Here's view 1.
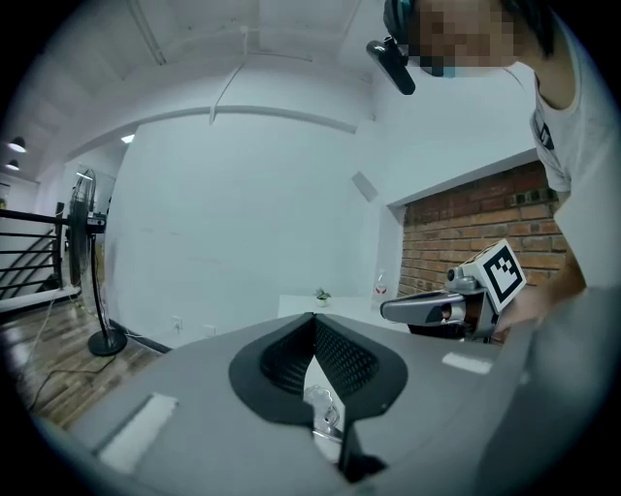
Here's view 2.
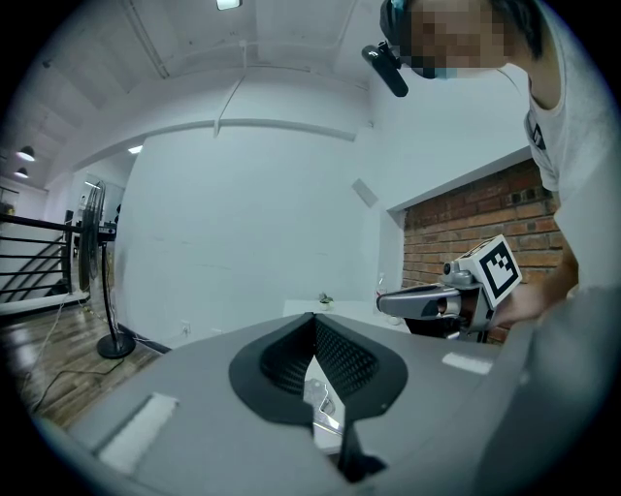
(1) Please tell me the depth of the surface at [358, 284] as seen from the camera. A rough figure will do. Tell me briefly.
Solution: I'd estimate 1064 millimetres.
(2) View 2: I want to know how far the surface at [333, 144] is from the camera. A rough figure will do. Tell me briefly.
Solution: About 1105 millimetres.
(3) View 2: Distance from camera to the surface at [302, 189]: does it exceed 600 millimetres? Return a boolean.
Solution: True
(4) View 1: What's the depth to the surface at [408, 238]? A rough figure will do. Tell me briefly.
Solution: Somewhere near 893 millimetres.
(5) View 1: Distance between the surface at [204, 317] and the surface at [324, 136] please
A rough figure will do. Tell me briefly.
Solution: It comes to 1648 millimetres.
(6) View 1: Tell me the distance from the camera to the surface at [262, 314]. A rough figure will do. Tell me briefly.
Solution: Estimated at 911 millimetres.
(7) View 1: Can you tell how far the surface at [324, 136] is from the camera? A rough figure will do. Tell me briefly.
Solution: The camera is 1022 millimetres from the surface at [324, 136].
